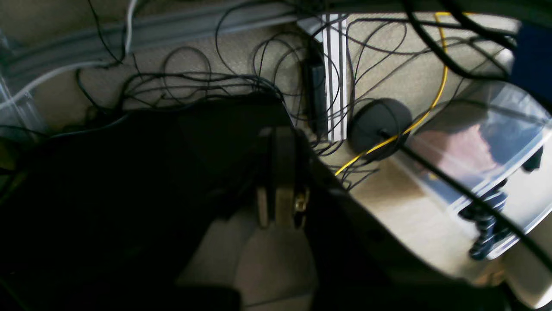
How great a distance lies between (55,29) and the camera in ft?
1.768

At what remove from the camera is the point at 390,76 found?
0.742 metres

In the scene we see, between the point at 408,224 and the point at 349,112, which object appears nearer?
the point at 349,112

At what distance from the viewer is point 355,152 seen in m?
0.827

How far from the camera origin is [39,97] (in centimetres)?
63.4

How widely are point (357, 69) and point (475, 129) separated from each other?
0.436 m

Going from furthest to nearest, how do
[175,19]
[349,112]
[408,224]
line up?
1. [408,224]
2. [349,112]
3. [175,19]

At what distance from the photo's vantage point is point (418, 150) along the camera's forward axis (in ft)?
2.601

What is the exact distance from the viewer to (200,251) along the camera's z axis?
58 mm

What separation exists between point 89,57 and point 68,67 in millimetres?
60

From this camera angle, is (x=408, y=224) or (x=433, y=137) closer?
(x=433, y=137)

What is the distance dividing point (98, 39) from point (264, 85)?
0.415m

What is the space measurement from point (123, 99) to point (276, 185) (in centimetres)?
74.1

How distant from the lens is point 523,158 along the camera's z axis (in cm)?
61.2

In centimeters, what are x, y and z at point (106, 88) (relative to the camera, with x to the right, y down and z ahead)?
(-48.3, -19.2, 64.3)

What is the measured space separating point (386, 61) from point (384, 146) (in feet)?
0.885

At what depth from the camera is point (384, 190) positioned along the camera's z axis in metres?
1.016

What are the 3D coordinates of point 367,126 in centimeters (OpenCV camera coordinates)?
(28.7, -10.3, 77.7)

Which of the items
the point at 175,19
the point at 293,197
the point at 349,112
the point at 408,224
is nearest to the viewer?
the point at 293,197

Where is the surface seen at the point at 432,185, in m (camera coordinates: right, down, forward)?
(0.480, 0.089, 0.738)

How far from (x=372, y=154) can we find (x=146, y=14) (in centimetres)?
76.5

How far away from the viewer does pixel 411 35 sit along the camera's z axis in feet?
2.251

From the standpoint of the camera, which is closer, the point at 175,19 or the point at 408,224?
the point at 175,19
